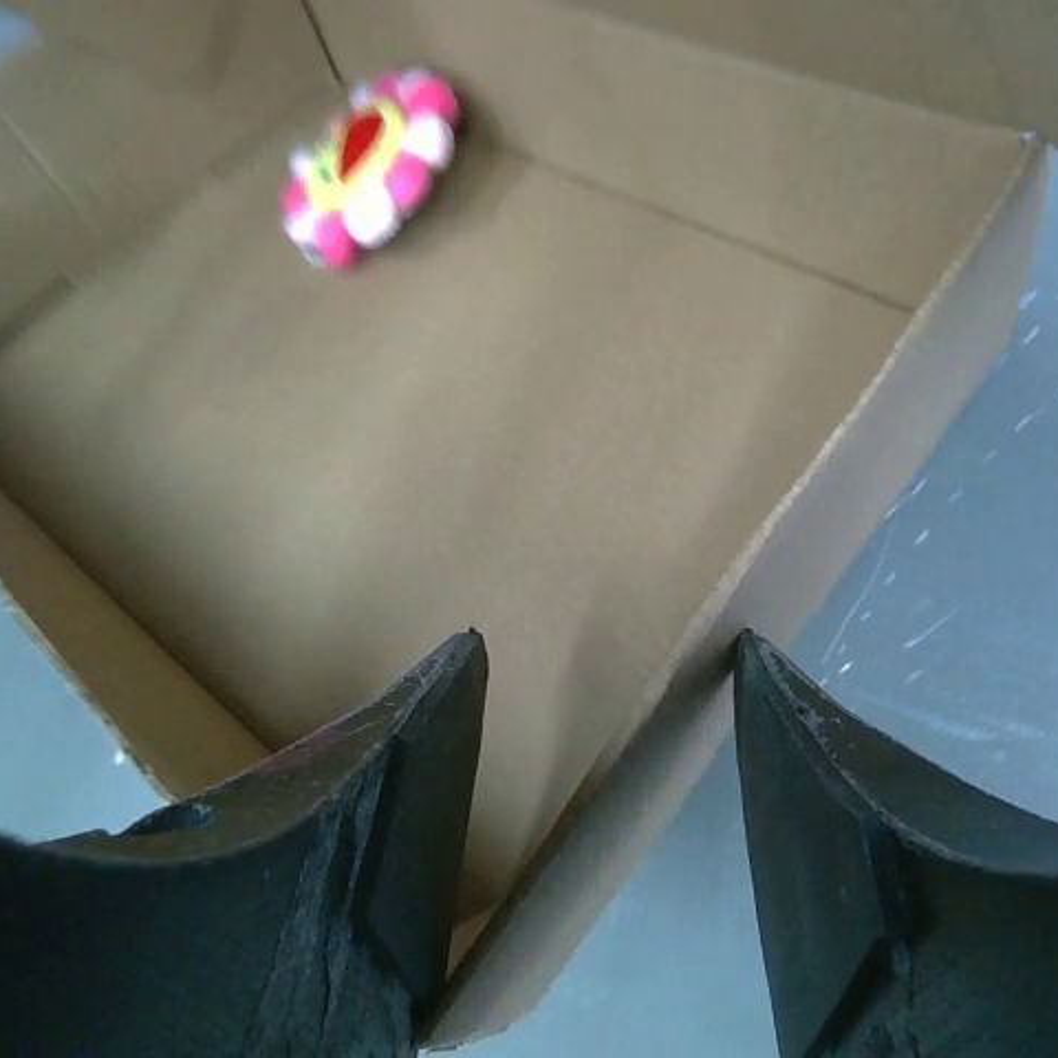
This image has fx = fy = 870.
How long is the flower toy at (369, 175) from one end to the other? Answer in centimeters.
7.1 centimeters
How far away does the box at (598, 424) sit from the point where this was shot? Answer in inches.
9.7 inches
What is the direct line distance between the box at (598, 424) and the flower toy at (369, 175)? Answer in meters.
0.113 meters
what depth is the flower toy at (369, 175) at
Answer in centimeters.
27.1 centimeters
